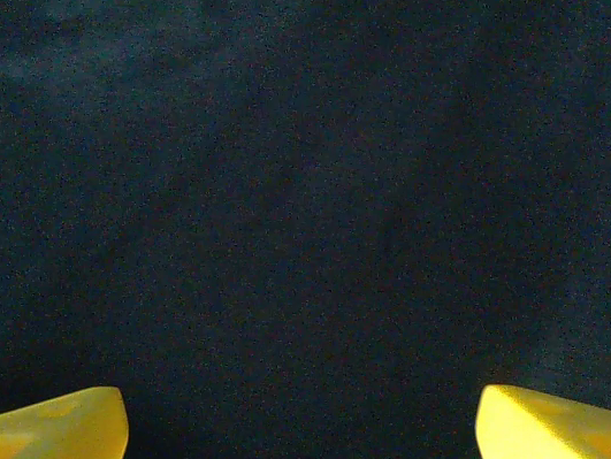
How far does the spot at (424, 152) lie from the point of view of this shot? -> 7.7 in.
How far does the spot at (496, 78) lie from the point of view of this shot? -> 7.5 in.
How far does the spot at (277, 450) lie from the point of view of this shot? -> 7.8 in.
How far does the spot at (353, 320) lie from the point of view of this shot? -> 7.7 in.
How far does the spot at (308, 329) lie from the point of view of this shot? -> 7.9 in.
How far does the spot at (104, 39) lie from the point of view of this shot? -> 10.3 in.
